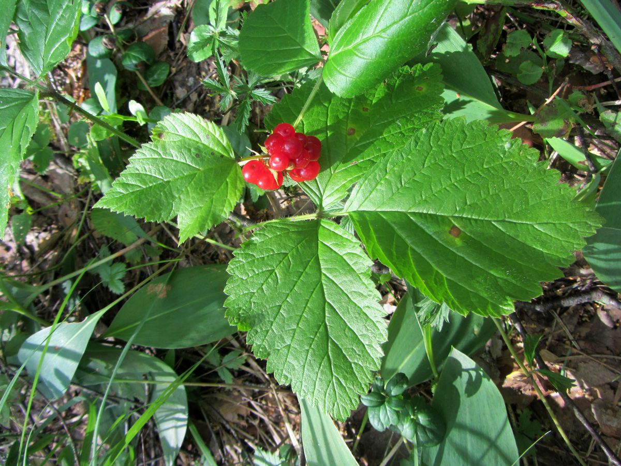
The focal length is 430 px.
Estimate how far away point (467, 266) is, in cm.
11.5
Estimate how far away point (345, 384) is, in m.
0.12
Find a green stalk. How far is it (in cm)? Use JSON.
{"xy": [308, 101], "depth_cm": 13.0}
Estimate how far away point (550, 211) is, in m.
0.11
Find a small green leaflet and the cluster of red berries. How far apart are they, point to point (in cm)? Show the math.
Small green leaflet: at (469, 217), depth ≈ 11.8 cm
Cluster of red berries: at (285, 159), depth ≈ 11.9 cm
Difference across the image ≈ 5.3 cm
Depth difference = 11.9 - 11.8 = 0.1 cm
Distance = √(difference across the image² + depth difference²) = √(5.3² + 0.1²) = 5.3 cm
